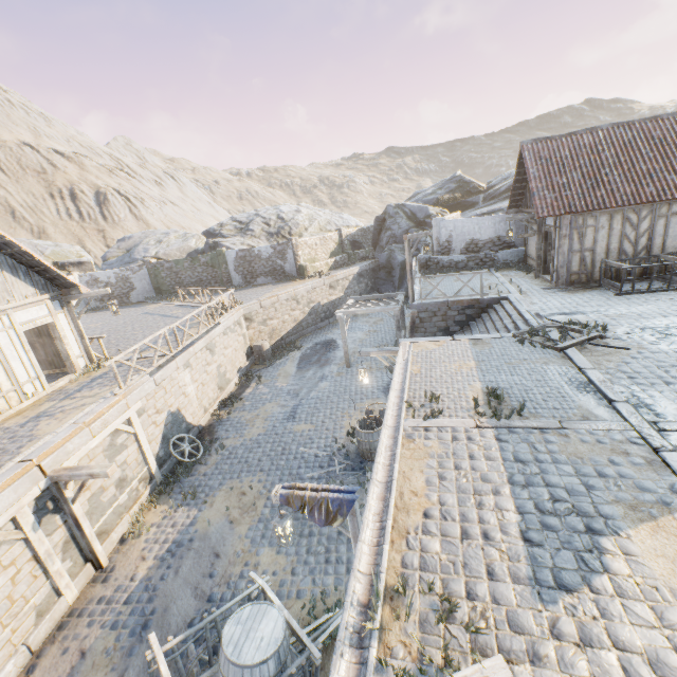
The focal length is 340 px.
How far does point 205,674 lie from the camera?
540 centimetres

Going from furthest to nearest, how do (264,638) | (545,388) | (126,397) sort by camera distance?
(126,397) → (545,388) → (264,638)

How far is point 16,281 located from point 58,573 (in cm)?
878

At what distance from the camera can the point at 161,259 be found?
29828mm

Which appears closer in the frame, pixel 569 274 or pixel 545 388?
pixel 545 388

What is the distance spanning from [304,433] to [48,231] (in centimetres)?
5178

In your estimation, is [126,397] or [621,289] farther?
[621,289]

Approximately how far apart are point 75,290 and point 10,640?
1004 cm

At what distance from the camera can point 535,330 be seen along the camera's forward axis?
10.0 m

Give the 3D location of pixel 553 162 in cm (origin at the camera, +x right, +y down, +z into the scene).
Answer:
(898, -735, 1412)

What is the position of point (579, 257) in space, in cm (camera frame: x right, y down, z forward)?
(966, -325, 1359)

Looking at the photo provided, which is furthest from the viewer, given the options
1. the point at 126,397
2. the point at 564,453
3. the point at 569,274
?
the point at 569,274

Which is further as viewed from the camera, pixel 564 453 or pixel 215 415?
pixel 215 415

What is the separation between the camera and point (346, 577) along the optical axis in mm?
7441

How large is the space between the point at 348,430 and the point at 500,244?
1477 cm

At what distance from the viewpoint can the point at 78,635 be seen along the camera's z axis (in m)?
7.14

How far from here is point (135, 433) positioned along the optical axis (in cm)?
1045

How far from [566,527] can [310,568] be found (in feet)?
18.8

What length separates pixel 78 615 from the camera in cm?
754

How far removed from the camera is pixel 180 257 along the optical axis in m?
30.5

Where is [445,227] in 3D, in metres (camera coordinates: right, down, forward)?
(6.53, -6.73, 20.59)

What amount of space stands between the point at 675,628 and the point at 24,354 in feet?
51.2

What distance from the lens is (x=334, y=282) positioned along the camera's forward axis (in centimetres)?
2611
